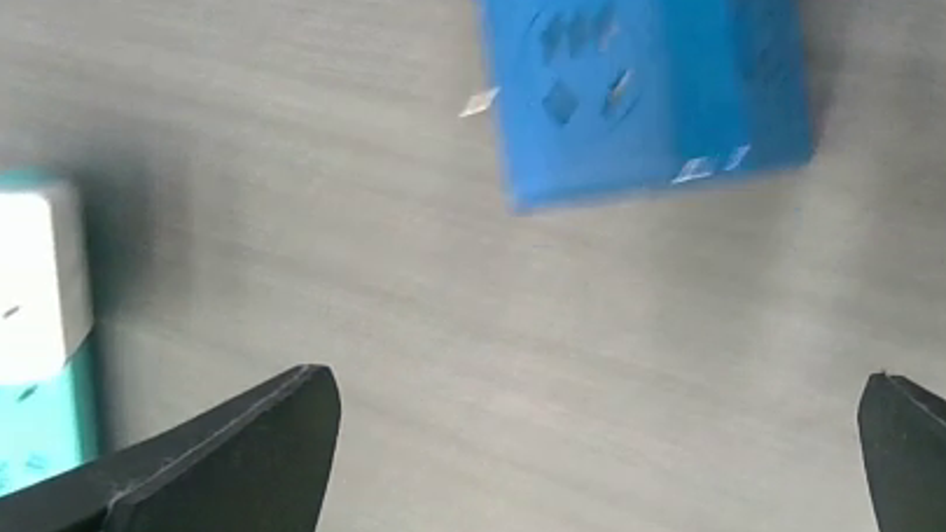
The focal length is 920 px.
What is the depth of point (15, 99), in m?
0.368
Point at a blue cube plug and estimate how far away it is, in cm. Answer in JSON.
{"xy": [645, 47], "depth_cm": 19.1}
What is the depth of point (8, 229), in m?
0.283
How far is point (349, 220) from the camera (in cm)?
30.7
